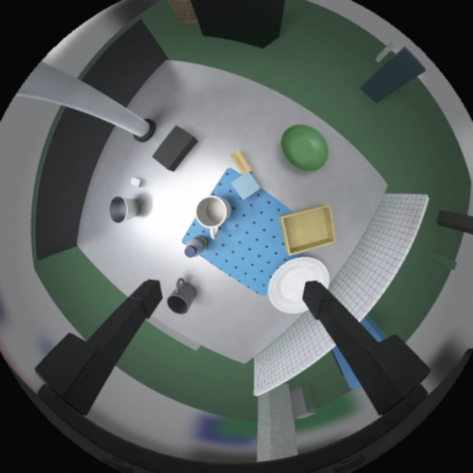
Distance of the mug @ (183,292) from the gripper fingertips? Answer in inches. Number only.
Answer: 16.9
How much do the fingers need to go left or right to get in line with point (207,254)? Answer in inches.
Answer: 3.2 to the left
I need the approach-axis distance from the fingertips to the block @ (246,186). Answer in inches. Number only.
Answer: 12.9
In its own camera frame, must the tool tip rise or drop to point straight at the block @ (246,186)?
Answer: up
